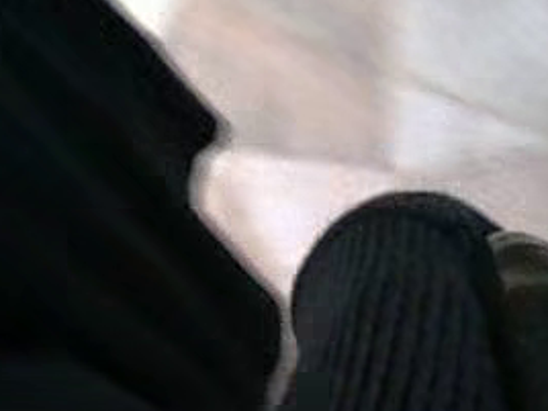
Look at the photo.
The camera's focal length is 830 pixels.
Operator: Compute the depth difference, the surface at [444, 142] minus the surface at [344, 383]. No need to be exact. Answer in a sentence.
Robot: The surface at [444, 142] is farther from the camera than the surface at [344, 383] by 79 centimetres.
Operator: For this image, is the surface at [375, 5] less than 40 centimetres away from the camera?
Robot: no
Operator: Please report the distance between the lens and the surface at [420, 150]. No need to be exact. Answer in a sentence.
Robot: The z-distance from the camera to the surface at [420, 150] is 86 centimetres.
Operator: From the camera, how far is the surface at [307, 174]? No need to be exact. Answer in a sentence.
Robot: From the lens, the surface at [307, 174] is about 86 centimetres away.
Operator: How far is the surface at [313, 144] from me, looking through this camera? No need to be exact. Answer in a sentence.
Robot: The distance between the camera and the surface at [313, 144] comes out to 88 centimetres.
